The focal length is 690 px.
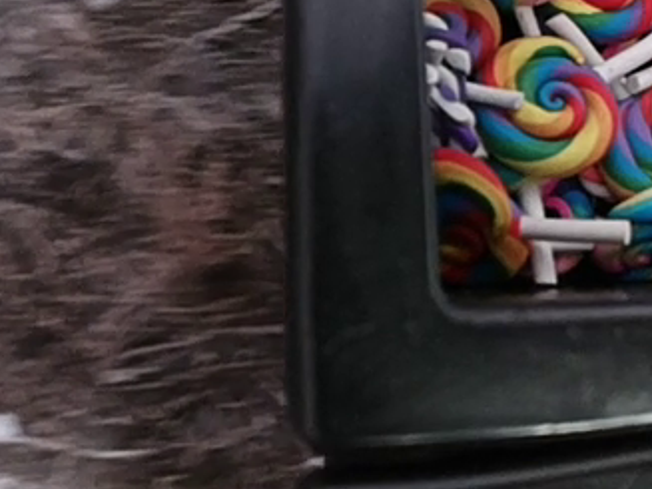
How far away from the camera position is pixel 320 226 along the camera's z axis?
0.047 m

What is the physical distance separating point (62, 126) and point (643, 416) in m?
0.134

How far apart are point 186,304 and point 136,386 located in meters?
0.022

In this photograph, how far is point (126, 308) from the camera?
0.149 metres

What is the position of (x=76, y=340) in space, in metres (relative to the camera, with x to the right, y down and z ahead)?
(-0.055, 0.021, 0.143)

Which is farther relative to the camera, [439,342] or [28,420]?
[28,420]

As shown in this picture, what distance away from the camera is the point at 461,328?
0.150 feet

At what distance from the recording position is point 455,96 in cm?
10.5

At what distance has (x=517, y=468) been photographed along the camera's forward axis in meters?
0.047

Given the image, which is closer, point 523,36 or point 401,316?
point 401,316

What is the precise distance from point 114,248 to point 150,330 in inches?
0.79

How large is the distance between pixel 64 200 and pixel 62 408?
0.046 meters

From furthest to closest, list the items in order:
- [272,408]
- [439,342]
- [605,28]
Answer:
[272,408] > [605,28] > [439,342]

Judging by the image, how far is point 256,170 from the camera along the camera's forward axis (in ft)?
0.546

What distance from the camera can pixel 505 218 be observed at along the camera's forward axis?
0.104 metres

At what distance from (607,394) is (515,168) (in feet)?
0.216

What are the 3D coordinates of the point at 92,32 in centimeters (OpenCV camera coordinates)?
(-5.4, -4.9, 14.8)

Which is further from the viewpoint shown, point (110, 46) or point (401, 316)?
point (110, 46)

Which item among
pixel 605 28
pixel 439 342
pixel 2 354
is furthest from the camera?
pixel 2 354

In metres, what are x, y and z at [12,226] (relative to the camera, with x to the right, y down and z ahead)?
(-0.068, -0.004, 0.138)

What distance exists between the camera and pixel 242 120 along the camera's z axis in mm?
165

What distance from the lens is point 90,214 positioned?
5.77 inches

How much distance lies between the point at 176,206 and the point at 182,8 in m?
0.049
